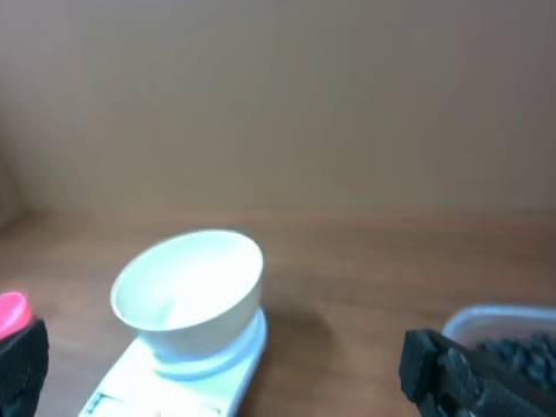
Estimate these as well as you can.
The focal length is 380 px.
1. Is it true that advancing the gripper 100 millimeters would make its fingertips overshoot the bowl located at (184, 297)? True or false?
false
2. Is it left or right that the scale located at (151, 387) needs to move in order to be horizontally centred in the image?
right
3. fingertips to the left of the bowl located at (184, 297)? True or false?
false
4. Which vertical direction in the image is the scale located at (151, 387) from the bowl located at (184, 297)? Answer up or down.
down
